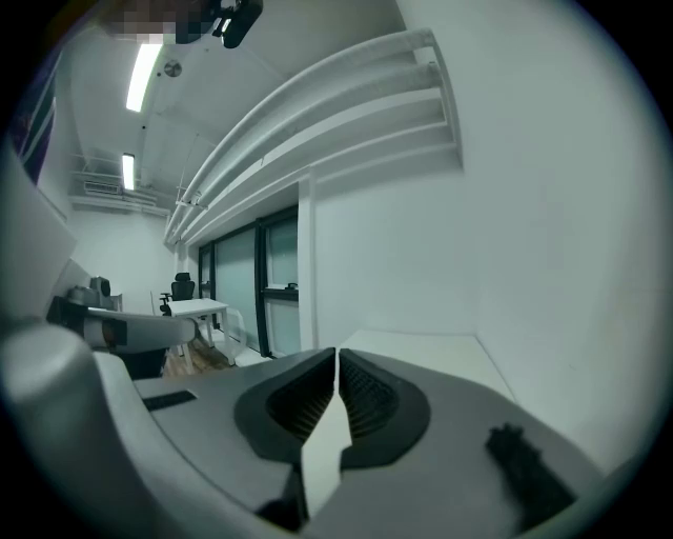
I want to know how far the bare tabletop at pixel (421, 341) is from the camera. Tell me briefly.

Somewhere near 0.62 m.

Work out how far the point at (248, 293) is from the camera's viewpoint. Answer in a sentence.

It's 2.00 m away.

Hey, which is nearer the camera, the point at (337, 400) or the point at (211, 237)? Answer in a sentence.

It's the point at (337, 400).

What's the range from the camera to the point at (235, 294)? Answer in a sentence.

The point at (235, 294) sits about 2.23 m away.

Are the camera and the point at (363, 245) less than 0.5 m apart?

no

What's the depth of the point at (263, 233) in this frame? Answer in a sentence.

It's 1.80 m away.

